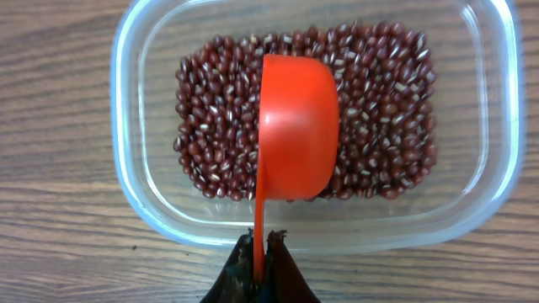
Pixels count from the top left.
The estimated depth of the bowl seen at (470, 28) from the camera is 170 millimeters.
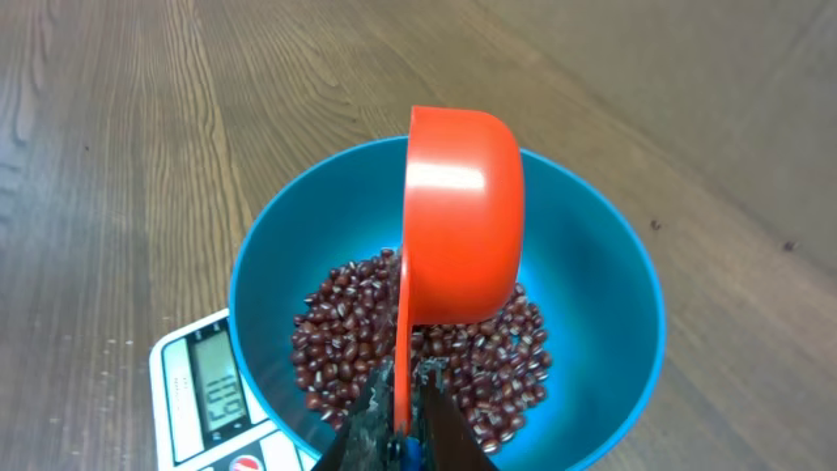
The estimated depth of the scoop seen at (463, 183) from the camera is 97 millimeters.
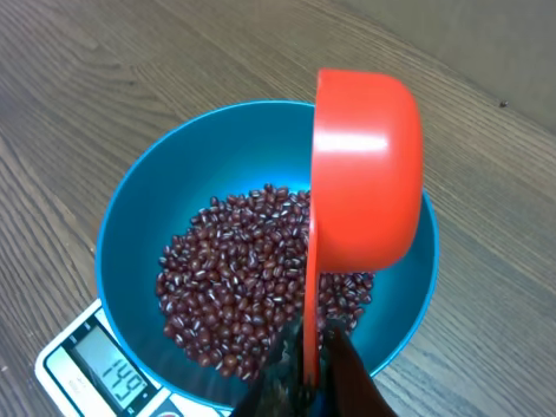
The estimated depth of the blue bowl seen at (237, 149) from the camera is 249 millimeters.
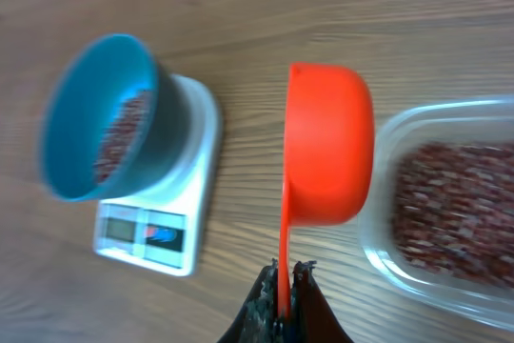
The estimated depth of the blue bowl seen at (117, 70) from the camera is 343 millimeters.
